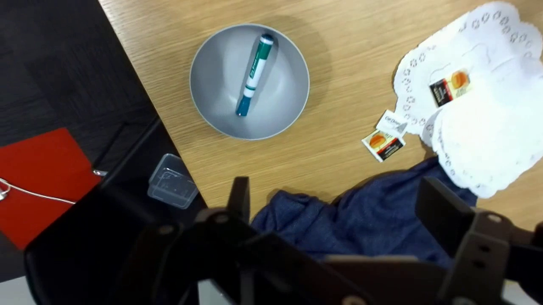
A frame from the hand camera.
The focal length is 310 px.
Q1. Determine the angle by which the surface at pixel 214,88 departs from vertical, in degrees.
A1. 36 deg

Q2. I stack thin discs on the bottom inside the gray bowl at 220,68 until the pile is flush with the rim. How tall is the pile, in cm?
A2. 6.0 cm

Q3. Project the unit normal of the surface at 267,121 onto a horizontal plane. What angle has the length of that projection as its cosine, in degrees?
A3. 23 deg

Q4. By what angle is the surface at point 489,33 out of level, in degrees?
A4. 2 deg

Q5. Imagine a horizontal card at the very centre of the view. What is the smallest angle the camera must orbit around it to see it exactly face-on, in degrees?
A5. 29 deg

